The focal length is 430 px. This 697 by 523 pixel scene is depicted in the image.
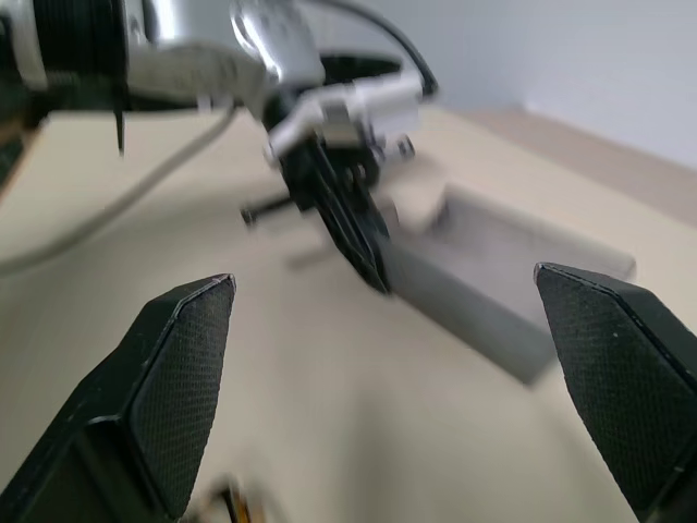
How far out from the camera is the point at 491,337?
229mm

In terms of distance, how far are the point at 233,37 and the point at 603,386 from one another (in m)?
0.243

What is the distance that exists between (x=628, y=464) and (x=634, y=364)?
0.017 metres

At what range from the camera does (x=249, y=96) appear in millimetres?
262

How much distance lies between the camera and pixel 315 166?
237 millimetres

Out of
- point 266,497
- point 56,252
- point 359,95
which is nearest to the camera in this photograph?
point 266,497

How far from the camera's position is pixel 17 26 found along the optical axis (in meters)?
0.202

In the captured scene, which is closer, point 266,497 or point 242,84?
point 266,497

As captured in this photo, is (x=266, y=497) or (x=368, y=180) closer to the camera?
(x=266, y=497)

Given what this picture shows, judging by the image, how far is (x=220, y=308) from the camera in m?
0.091

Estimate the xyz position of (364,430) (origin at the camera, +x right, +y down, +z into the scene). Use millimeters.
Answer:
(9, 75, 189)

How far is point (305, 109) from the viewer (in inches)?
8.95

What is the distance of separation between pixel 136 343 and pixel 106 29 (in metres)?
0.216

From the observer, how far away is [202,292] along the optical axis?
83mm

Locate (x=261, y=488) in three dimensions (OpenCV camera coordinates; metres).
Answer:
(-0.032, 0.088, 0.165)

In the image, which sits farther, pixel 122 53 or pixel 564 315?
pixel 122 53

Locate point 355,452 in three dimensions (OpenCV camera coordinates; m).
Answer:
(0.005, 0.081, 0.180)

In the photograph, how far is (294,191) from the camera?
0.821 feet

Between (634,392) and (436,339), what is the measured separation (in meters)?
0.181

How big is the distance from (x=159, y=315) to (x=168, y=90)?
22.0cm

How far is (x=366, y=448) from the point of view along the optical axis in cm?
18.2

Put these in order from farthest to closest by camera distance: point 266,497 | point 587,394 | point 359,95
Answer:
point 359,95
point 266,497
point 587,394
